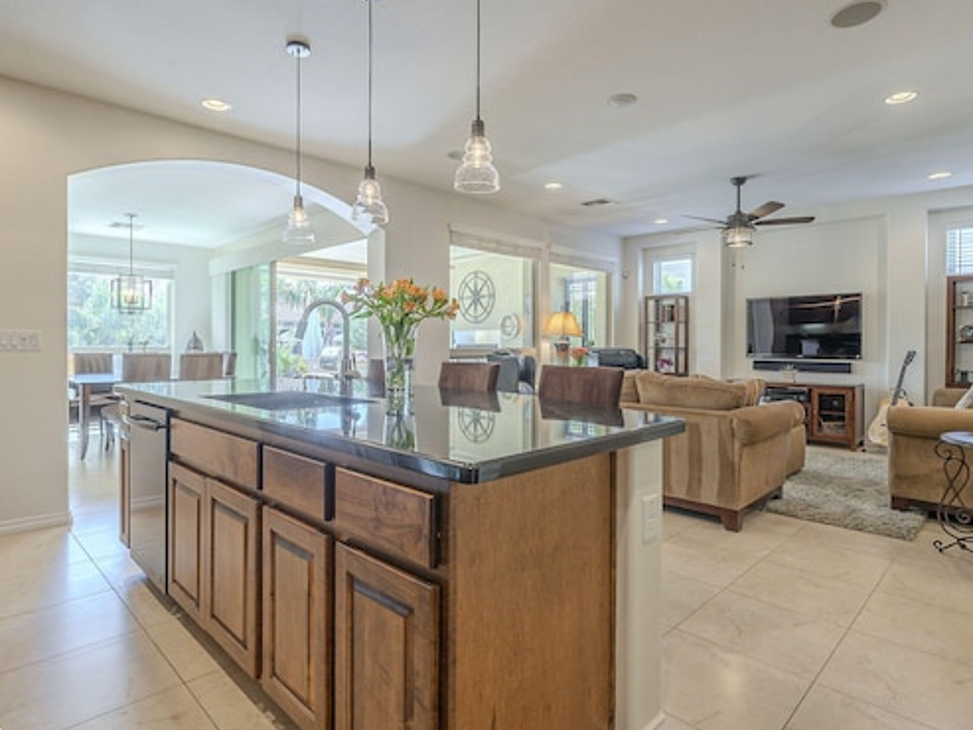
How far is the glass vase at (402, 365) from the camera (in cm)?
236.7
